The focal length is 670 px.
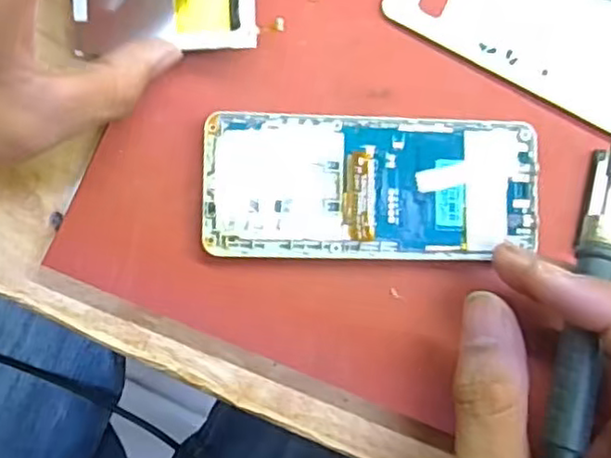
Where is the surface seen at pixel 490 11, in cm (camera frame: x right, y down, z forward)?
(7.0, -8.4, 25.9)

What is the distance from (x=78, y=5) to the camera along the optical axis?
22.3cm

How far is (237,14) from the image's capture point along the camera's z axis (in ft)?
0.724

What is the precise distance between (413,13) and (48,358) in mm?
255

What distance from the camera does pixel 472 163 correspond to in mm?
250

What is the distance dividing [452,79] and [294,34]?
6.2 centimetres

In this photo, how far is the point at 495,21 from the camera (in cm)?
25.8

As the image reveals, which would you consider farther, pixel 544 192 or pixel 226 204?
pixel 544 192

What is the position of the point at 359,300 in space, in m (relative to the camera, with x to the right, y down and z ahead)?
(0.018, 0.025, 0.245)

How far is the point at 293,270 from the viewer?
23.9cm

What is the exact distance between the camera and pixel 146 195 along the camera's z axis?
232 millimetres

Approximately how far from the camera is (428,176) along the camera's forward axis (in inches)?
9.72

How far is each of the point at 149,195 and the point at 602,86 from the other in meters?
0.176

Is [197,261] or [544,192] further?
[544,192]

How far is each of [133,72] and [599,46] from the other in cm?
17.9

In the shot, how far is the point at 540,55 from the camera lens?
262 mm

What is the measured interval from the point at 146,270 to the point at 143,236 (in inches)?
0.46

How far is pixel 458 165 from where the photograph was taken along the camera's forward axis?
9.81 inches

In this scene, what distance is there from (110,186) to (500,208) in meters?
0.141

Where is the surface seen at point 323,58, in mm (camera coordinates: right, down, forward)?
(6, -63, 243)
